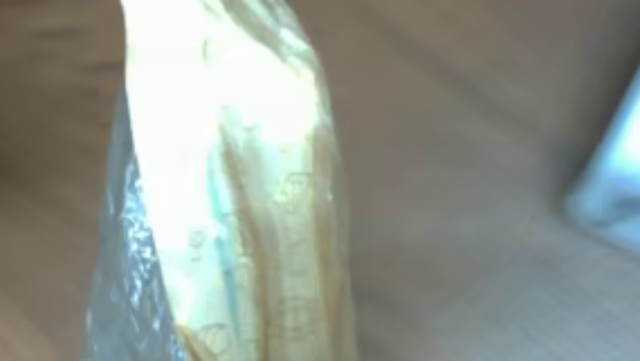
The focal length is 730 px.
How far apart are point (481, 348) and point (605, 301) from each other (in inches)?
1.92

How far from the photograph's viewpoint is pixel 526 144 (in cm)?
30.3

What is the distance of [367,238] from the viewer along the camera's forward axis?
0.987ft

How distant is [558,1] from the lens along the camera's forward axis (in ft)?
1.041

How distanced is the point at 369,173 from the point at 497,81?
0.064 metres

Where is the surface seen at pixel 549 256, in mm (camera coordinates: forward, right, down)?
(291, 87, 30)

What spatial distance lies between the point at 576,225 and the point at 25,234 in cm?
23.4

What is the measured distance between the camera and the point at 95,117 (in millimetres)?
330

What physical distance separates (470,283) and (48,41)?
8.84 inches

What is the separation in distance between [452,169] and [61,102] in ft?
0.591

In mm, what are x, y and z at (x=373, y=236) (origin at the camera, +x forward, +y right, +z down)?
(301, 21, 23)

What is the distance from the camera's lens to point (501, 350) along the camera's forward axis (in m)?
0.284

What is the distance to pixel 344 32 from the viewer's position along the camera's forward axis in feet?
1.068

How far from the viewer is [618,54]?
0.308 metres

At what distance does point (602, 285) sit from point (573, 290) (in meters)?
0.011

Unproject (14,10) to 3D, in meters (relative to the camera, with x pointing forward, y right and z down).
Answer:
(0.350, -0.152, -0.085)

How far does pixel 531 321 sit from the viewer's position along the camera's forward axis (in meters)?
0.286

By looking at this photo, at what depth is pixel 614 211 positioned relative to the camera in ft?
0.915
